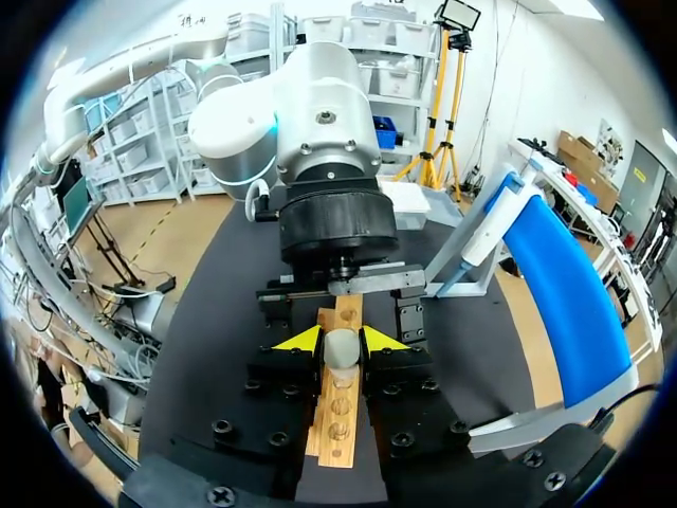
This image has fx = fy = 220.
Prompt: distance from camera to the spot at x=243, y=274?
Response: Approximately 43.1 cm

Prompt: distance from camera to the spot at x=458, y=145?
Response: Approximately 202.1 cm

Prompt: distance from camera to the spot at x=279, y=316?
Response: Approximately 16.4 cm

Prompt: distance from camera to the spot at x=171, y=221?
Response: Approximately 182.1 cm

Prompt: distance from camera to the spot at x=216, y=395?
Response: Approximately 25.0 cm

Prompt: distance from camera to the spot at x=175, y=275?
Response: Approximately 134.5 cm

